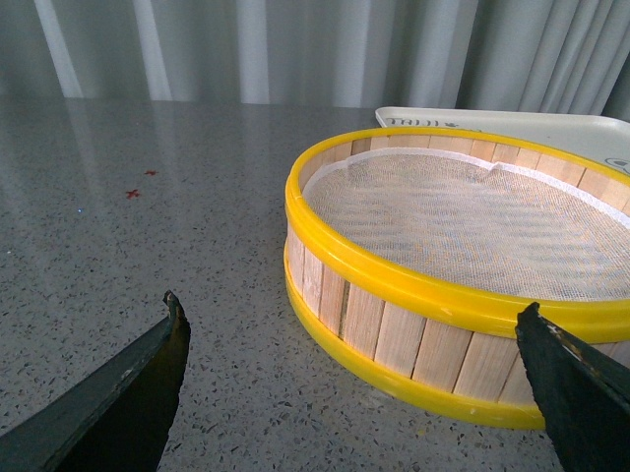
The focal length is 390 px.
1. Does the spot at [91, 420] or the spot at [208, 97] sit farther from the camera?
the spot at [208, 97]
2. What's the z-distance of the spot at [628, 278] from the camera?
22.2 cm
3. What distance separates the spot at [275, 279] from the camera?
25.4 cm
4. Please tell me the depth of the spot at [501, 239] as seen from the camera.
25.5 cm
